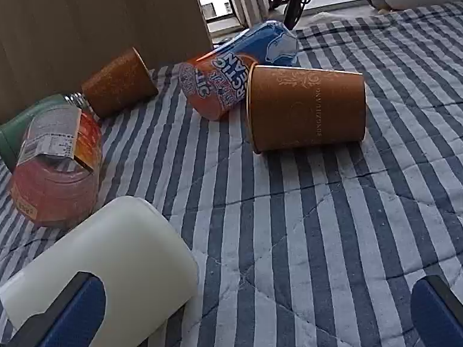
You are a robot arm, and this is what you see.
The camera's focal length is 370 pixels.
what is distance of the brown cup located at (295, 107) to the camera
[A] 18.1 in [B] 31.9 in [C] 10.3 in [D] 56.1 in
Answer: C
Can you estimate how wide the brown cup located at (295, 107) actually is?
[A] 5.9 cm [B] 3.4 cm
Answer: A
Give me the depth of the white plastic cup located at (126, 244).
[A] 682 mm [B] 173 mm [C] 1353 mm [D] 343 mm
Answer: B
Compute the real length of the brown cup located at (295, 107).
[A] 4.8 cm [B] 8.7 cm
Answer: B
